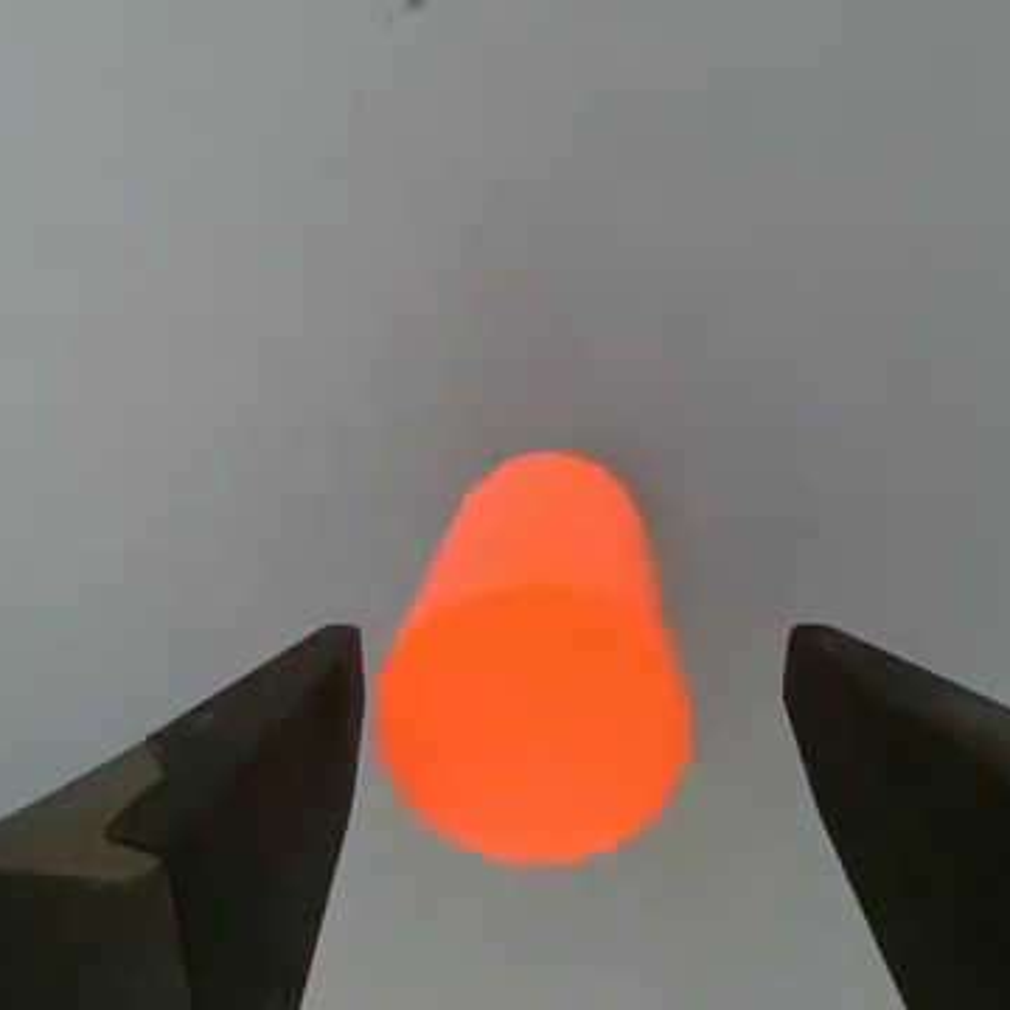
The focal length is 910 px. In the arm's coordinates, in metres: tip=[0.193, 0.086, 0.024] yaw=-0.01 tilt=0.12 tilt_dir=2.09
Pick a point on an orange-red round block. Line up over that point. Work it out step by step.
Orange-red round block: at (537, 688)
Going straight down, the gripper lands at: (574, 671)
Error right in the picture ≈ -0.004 m
Error up in the picture ≈ 0.011 m
Picture right, in the arm's axes = (cos(yaw), sin(yaw)) = (cos(-0.01), sin(-0.01)) = (1.000, -0.010)
Picture up, in the arm's axes = (-sin(yaw), cos(yaw)) = (0.010, 1.000)
Move = error right · picture right + error up · picture up = -0.004 · (1.000, -0.010) + 0.011 · (0.010, 1.000) = (-0.004, 0.011) m
New position = tip + move = (0.193, 0.086) + (-0.004, 0.011) = (0.189, 0.097) m
Distance to move = √((-0.004)² + 0.011²) = 0.012 m
Lined up to begin with (within 0.02 m)? 0.012 < 0.02, so yes
